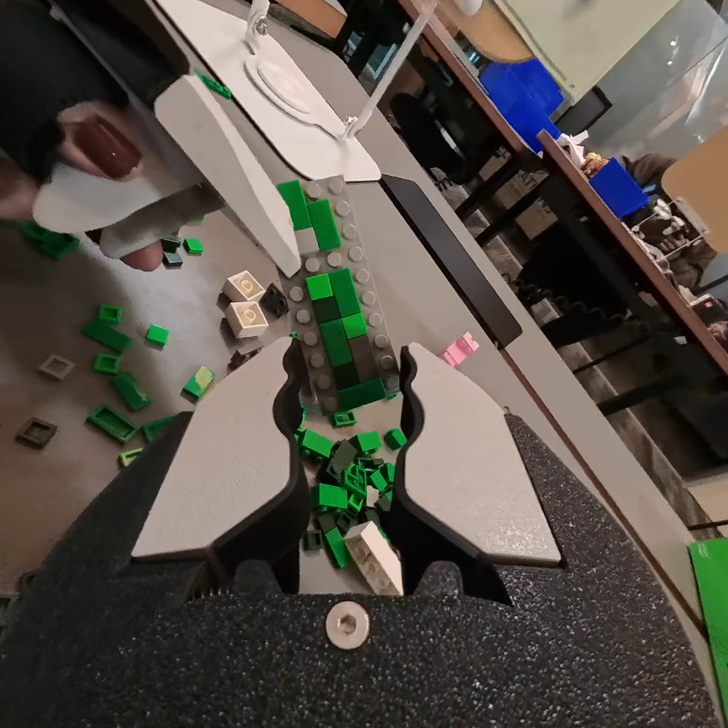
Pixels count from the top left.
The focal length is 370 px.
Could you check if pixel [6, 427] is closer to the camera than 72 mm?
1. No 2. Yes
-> 1.
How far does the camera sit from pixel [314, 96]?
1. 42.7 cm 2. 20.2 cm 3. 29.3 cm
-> 1.
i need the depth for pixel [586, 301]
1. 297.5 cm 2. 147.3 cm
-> 2.
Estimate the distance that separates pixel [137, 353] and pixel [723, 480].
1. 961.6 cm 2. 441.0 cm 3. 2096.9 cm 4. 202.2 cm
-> 2.
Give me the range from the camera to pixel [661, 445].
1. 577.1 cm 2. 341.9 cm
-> 2.
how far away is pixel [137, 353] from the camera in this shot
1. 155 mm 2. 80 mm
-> 1.
